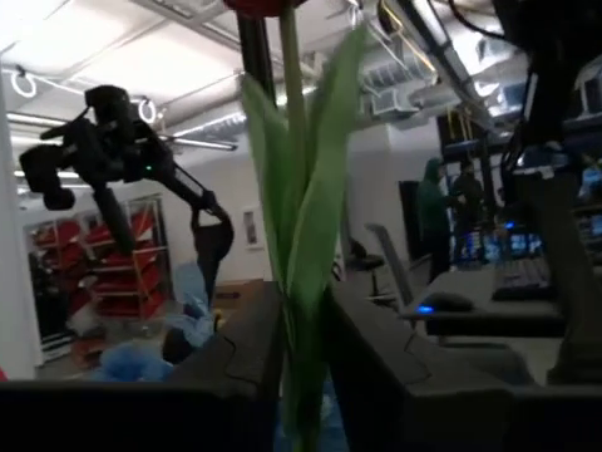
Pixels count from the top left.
Find the distance between the point at (89, 119) and the camera. No need to be exact. Tell me briefly.
Estimated at 56 centimeters.
Find the distance between the point at (586, 291) and the camera. No need to be exact. Tell me briefly.
Estimated at 49 centimeters.
Find the distance between the point at (248, 314) and the camera. No need to be exact. Tell me briefly.
Estimated at 8 centimeters.
Find the distance between the point at (236, 373) and the camera. No need to be exact. Tell me briefly.
Estimated at 6 centimeters.
Find the distance between the point at (563, 384) and the camera. No need to be exact. Tell me briefly.
Estimated at 46 centimeters.
Find the distance between the point at (335, 91) and the camera. No need to be exact. Tell me briefly.
Estimated at 10 centimeters.
The point at (573, 298): more than 65 centimeters from the lens or not? Return a boolean.
False
